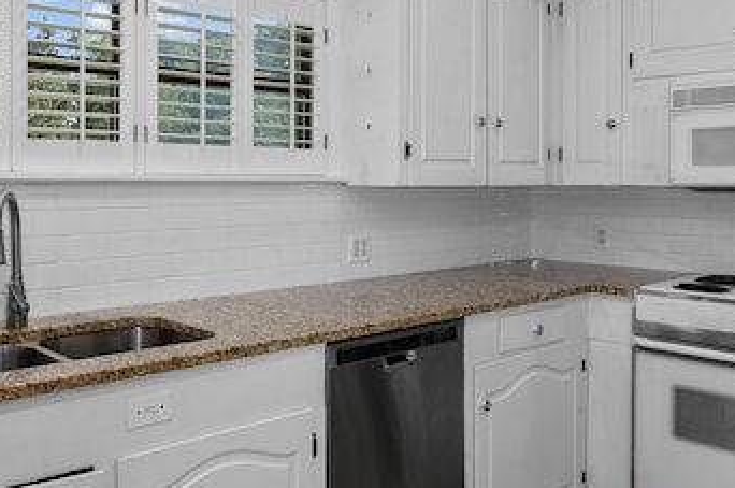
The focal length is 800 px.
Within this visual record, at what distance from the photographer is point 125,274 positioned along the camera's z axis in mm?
2498

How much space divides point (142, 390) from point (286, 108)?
1.43m

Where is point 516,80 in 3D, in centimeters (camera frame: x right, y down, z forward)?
(63, -71, 349)

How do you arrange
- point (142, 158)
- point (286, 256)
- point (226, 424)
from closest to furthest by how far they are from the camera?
point (226, 424)
point (142, 158)
point (286, 256)

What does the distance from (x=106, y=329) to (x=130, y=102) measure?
2.34 feet

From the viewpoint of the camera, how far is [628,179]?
3508mm

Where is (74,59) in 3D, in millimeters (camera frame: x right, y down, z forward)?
(-886, -557, 2285)

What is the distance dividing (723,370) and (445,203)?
129cm

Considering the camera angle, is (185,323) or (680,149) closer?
(185,323)

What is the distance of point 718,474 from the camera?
2.96 m

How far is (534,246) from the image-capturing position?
4232 mm

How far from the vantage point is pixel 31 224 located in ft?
7.37

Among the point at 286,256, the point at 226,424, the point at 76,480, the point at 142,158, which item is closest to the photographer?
the point at 76,480

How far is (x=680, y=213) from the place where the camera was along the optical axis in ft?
12.2

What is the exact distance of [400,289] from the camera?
3019mm

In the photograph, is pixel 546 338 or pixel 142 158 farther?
pixel 546 338

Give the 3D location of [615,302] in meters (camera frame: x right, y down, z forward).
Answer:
(0.93, 0.21, 3.21)

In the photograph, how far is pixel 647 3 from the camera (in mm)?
3406

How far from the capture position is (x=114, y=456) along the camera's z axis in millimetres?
1774

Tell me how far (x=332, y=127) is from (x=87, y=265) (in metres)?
1.14

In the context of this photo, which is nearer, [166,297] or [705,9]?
[166,297]

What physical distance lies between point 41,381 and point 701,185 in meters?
2.56

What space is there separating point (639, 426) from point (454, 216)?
3.78 ft
